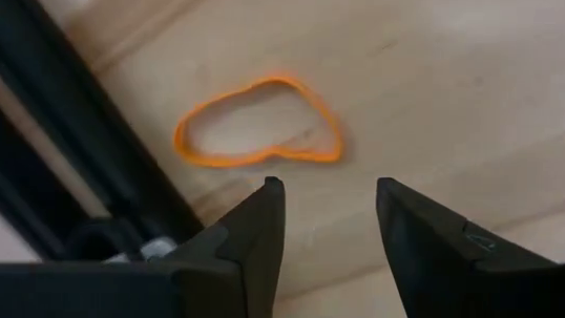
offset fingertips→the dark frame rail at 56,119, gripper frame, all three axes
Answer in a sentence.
The move is 4.2 in to the left, 0.6 in up and 1.2 in forward.
